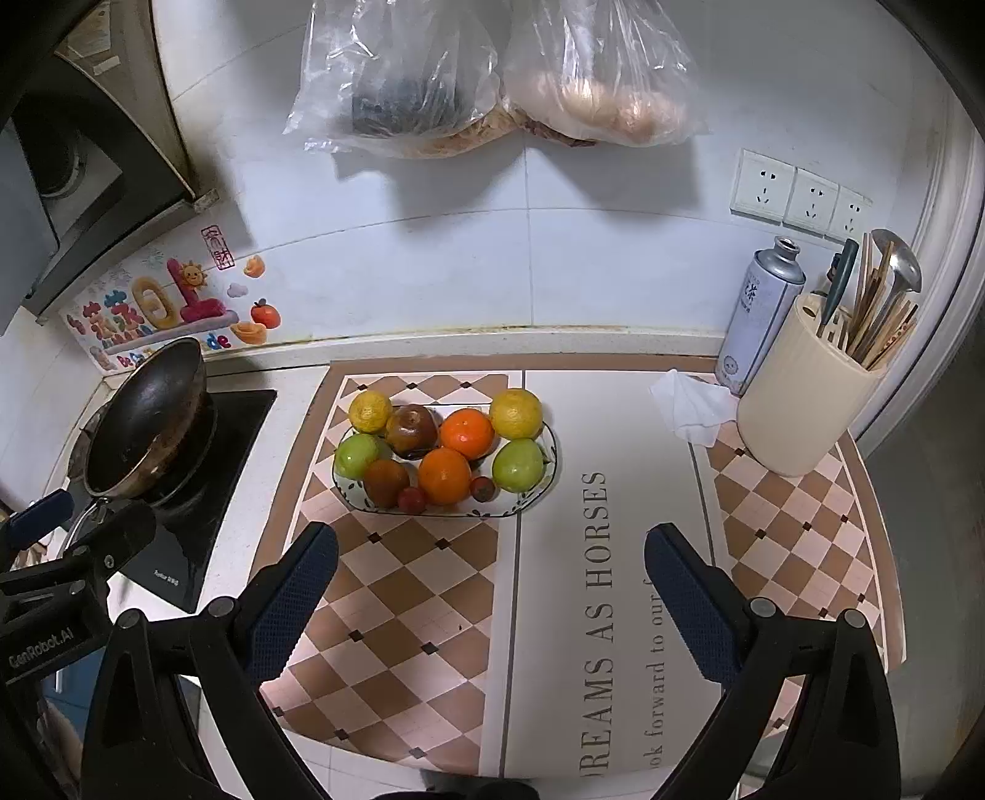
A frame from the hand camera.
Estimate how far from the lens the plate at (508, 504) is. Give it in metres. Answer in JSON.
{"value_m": 0.411}
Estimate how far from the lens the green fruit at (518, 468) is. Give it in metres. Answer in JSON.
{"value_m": 0.396}
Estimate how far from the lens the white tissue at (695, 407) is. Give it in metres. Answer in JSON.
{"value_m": 0.470}
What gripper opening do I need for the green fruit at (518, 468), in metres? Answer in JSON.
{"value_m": 0.059}
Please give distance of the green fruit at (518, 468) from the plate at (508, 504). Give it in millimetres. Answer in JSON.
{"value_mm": 46}
